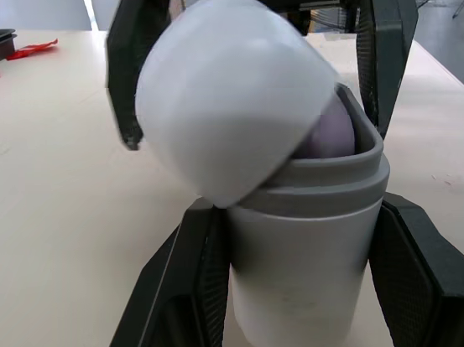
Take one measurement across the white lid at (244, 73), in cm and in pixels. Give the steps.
Physical size ≈ 3.8 cm
Endpoints: (163, 163), (290, 24)
Size in the image = √((290 - 163)² + (163 - 24)²) = 188 px
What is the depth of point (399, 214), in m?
0.076
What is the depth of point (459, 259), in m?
0.064
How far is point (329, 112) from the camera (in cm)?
6.9
